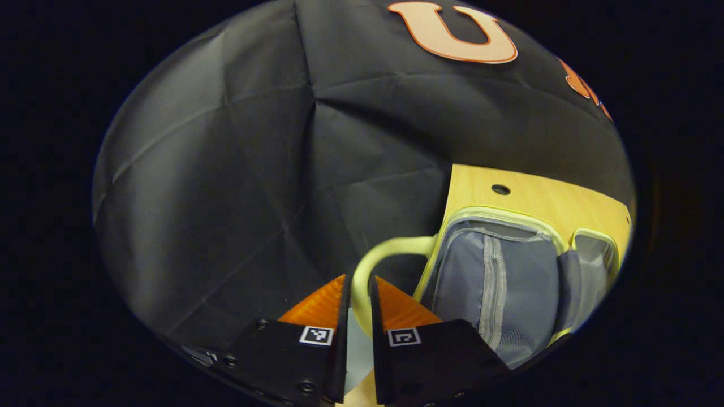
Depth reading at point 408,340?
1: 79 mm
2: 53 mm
2
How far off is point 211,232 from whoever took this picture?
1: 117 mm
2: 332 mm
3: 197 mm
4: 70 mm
2
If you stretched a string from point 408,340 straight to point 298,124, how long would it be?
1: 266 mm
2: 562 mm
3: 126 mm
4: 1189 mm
2
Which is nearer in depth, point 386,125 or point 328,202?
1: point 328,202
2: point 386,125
2
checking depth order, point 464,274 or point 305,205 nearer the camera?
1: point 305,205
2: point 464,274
2
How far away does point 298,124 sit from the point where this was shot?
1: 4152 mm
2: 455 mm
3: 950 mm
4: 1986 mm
2
